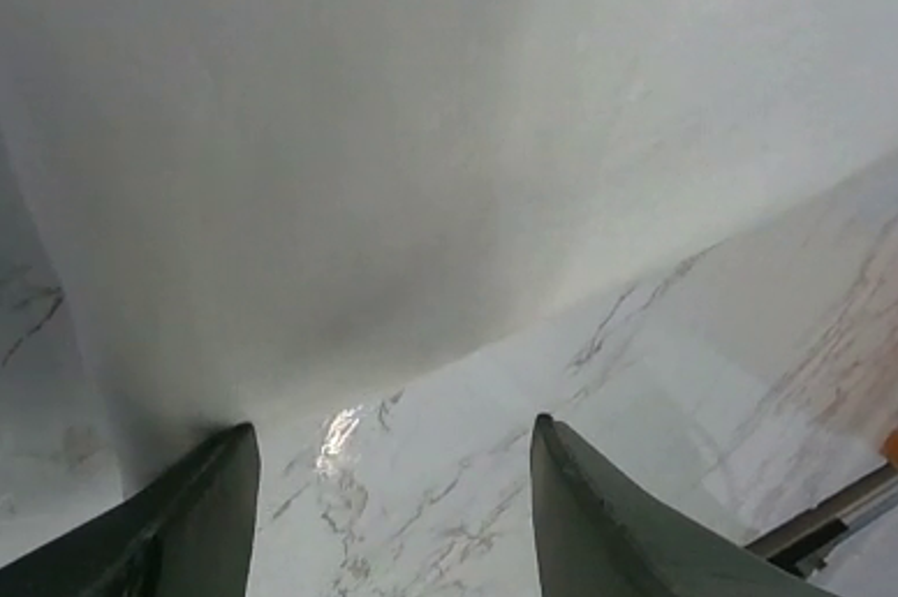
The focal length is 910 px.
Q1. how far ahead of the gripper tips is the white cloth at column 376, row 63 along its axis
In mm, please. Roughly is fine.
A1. 22 mm

